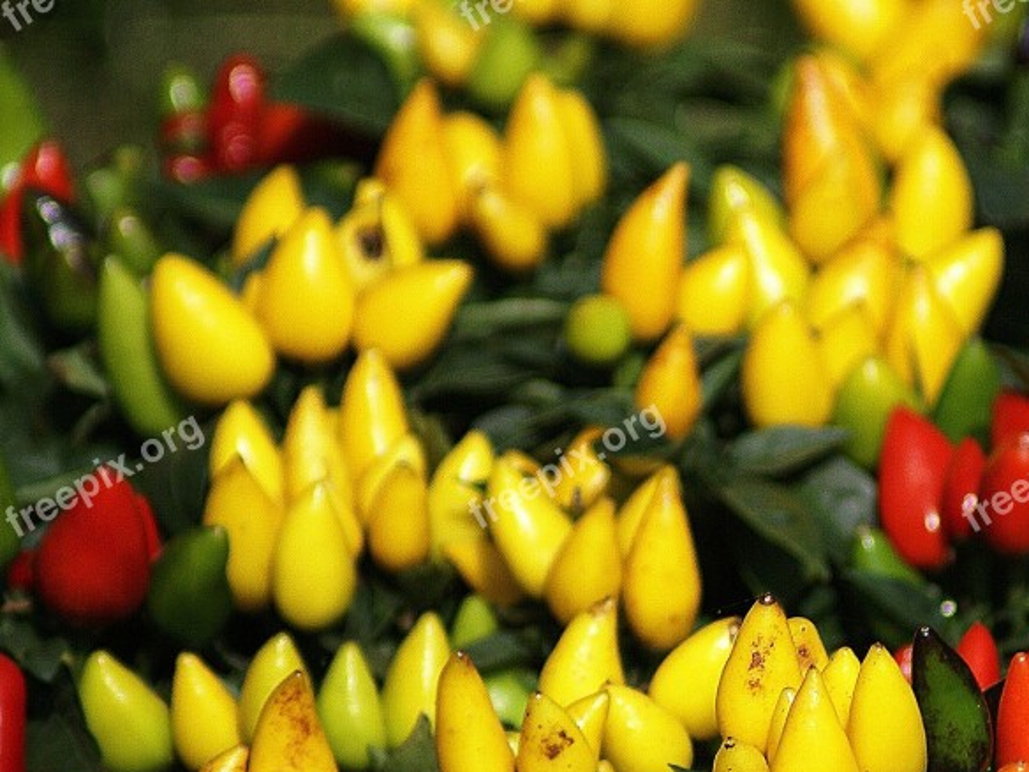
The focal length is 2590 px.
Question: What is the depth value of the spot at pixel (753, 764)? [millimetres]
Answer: 387 millimetres

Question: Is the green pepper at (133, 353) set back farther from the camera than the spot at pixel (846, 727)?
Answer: yep

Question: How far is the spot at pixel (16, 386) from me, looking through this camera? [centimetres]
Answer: 52 centimetres

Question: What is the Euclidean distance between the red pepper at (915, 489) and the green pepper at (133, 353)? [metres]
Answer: 0.15 metres

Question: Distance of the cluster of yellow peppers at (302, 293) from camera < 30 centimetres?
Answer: nope

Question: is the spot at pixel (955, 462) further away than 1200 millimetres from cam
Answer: nope

